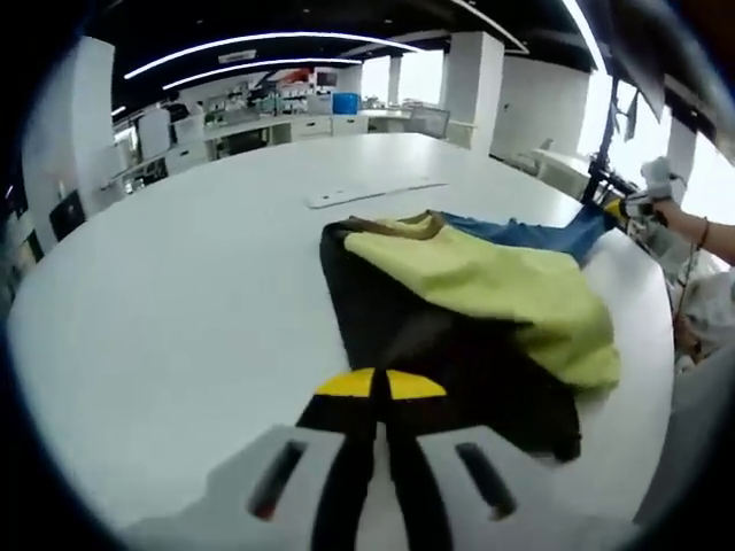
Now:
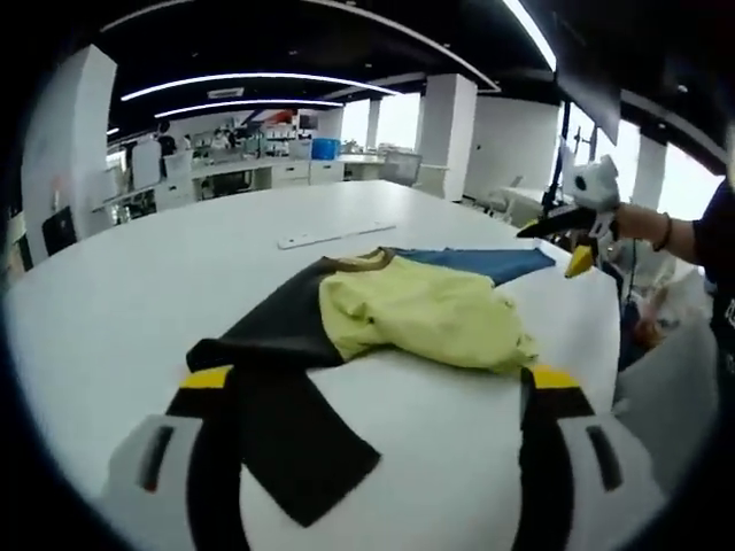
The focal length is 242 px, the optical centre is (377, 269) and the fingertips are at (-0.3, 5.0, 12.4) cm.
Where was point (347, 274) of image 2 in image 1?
[392, 242]
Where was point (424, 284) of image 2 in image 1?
[491, 262]
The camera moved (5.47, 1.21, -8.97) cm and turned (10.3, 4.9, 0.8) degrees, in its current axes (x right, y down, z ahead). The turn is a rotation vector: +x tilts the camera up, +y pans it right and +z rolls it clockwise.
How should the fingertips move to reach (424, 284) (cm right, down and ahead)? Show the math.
In image 1: (491, 262)
Lens distortion: too large to triangulate
Depth by eye: about 35.7 cm
Right of the camera = (x - centre x) * depth / focal length = (424 - 377) * 35.7 / 242 = 6.9 cm
Down from the camera = (y - centre y) * depth / focal length = (284 - 269) * 35.7 / 242 = 2.2 cm
Offset = (right, down, depth) - fingertips = (6.9, 2.2, 35.7) - (-0.3, 5.0, 12.4) = (7.2, -2.8, 23.3) cm
Is that point where the fingertips would close? no
